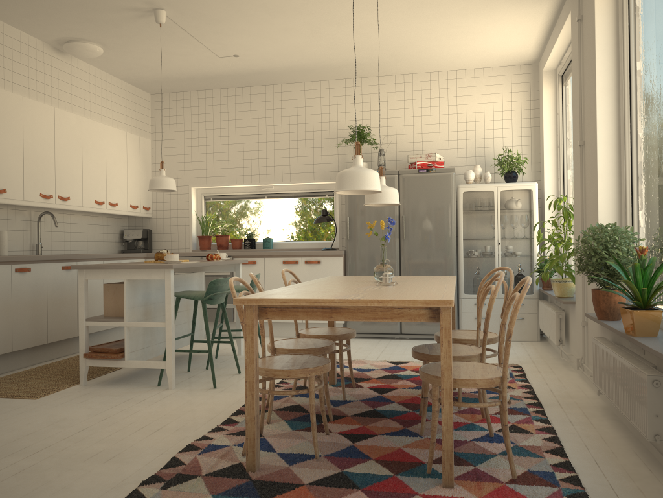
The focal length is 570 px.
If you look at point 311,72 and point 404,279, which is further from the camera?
point 311,72

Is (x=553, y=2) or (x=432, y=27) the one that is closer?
(x=553, y=2)

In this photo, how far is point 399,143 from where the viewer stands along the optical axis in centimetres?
646

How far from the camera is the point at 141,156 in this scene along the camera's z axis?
6.90 meters

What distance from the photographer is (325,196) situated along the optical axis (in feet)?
22.4

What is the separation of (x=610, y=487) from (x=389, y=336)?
12.3 feet

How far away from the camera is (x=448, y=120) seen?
6344mm

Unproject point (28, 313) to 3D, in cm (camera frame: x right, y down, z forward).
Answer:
(-251, 57, 476)

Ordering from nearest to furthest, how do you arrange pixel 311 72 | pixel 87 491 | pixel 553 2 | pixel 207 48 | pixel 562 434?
pixel 87 491 < pixel 562 434 < pixel 553 2 < pixel 207 48 < pixel 311 72

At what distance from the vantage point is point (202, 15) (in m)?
4.75

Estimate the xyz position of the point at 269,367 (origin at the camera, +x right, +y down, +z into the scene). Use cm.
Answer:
(-28, 56, 262)

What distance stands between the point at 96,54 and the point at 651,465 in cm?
540

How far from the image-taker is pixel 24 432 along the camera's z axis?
10.0 feet

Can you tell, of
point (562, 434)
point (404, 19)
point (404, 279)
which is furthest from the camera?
point (404, 19)

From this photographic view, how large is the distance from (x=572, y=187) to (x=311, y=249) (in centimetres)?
287

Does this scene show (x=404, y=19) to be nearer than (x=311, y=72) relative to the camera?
Yes

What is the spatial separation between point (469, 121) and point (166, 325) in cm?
401

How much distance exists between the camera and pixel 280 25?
197 inches

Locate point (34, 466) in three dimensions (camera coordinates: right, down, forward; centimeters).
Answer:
(-133, 99, 258)

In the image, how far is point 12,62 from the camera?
493 cm

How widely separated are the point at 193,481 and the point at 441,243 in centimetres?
400

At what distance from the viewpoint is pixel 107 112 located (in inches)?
246

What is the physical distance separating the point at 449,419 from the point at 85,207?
188 inches
